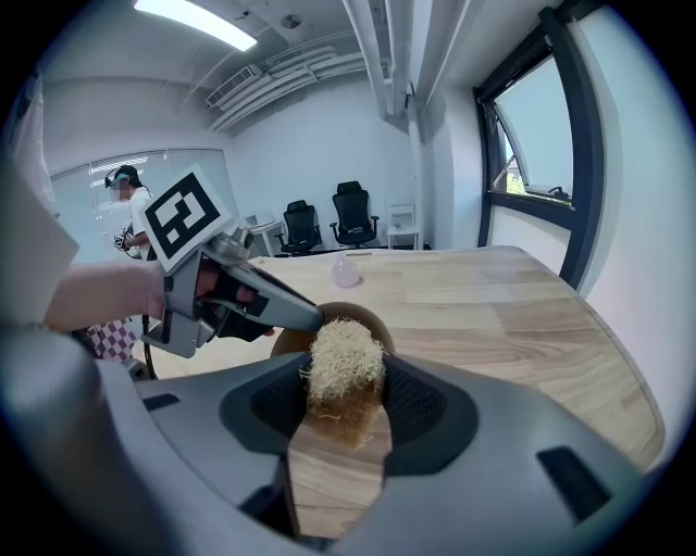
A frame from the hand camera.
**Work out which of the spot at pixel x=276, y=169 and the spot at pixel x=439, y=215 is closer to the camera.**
the spot at pixel x=439, y=215

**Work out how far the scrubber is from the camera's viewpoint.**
0.08 metres

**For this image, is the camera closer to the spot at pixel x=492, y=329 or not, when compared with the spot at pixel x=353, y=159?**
yes

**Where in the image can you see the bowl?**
x=369, y=318

